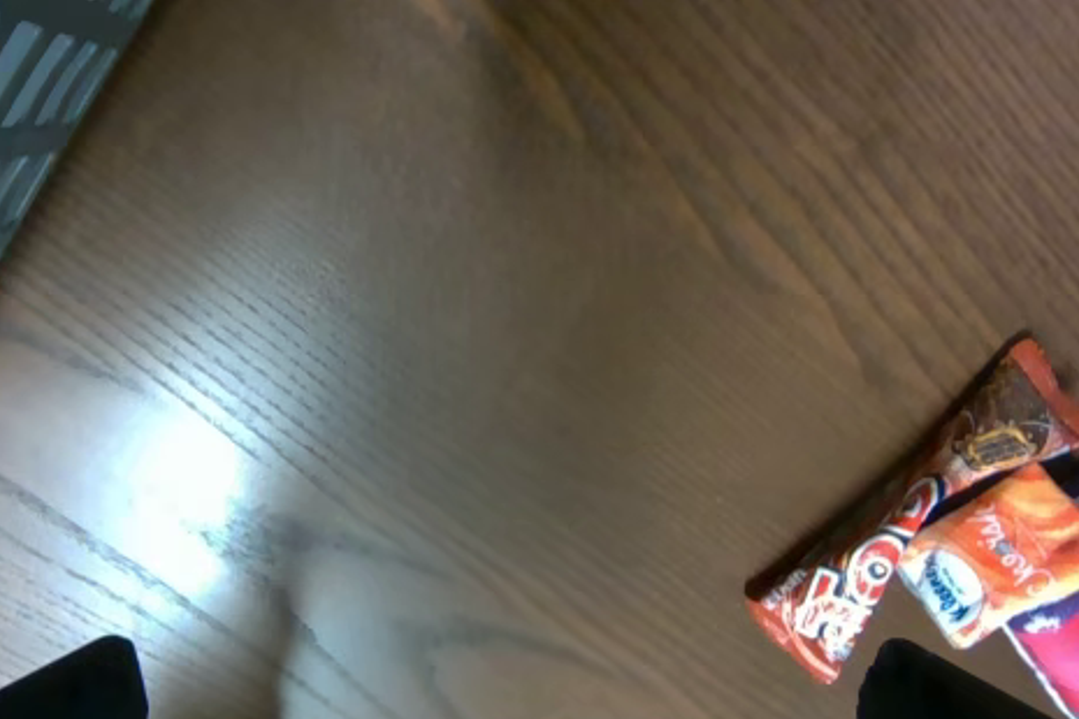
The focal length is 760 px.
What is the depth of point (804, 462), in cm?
34.7
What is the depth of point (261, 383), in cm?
30.6
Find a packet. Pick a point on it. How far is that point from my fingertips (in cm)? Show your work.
Where the fingertips would meet: at (492, 683), depth ≈ 9.5 cm
Packet: at (1017, 425), depth ≈ 32.3 cm
Forward = object depth - fingertip depth = 32.3 - 9.5 = 22.8 cm
Right of the fingertips ≈ 22.5 cm
Down from the fingertips ≈ -3.0 cm
Straight-line distance = √(forward² + right² + down²) = √(22.8² + 22.5² + (-3.0)²) = 32.2 cm
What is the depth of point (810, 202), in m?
0.312
